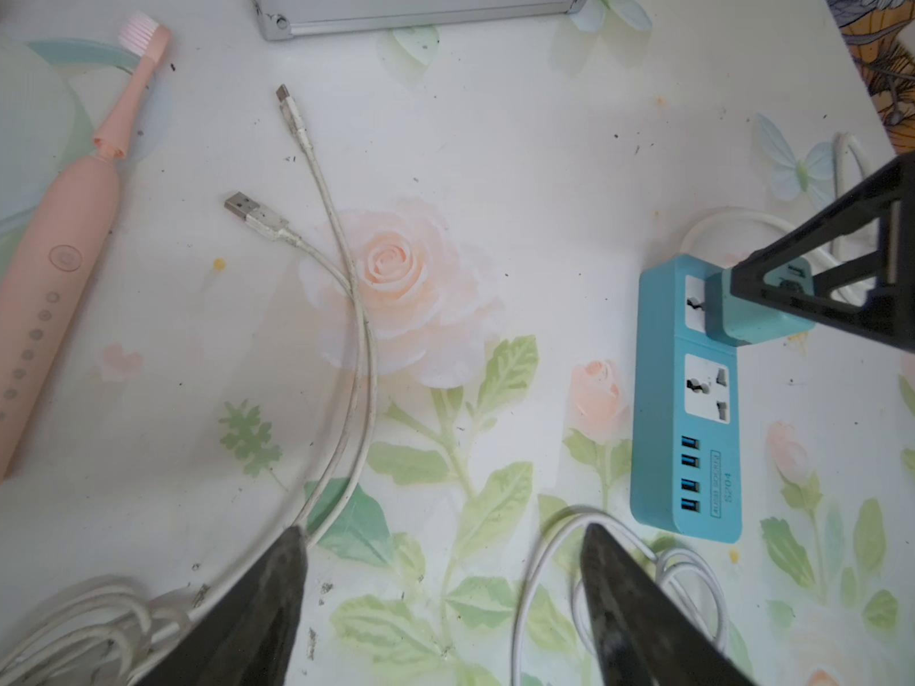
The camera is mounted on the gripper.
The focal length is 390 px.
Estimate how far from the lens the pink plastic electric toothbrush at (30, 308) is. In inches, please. 6 in
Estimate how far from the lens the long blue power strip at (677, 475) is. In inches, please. 8 in
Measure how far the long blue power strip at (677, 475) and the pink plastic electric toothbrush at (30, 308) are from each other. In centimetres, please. 32 cm
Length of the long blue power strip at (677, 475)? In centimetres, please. 16 cm
